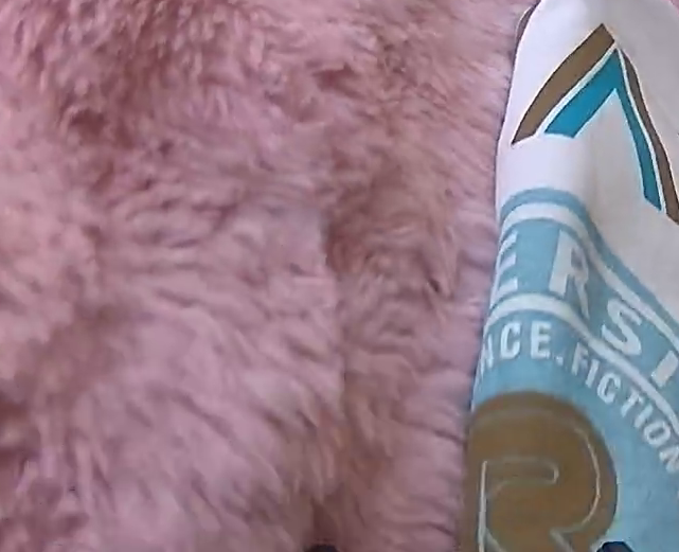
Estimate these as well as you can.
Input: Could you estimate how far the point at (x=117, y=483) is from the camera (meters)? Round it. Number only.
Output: 0.14
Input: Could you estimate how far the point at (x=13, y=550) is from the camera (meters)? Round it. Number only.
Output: 0.12
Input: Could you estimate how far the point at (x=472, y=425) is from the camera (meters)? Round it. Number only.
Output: 0.19
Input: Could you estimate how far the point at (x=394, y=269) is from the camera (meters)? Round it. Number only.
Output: 0.20
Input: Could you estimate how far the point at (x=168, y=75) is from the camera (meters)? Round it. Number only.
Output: 0.18
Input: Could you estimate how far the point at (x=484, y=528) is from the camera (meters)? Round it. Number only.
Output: 0.17
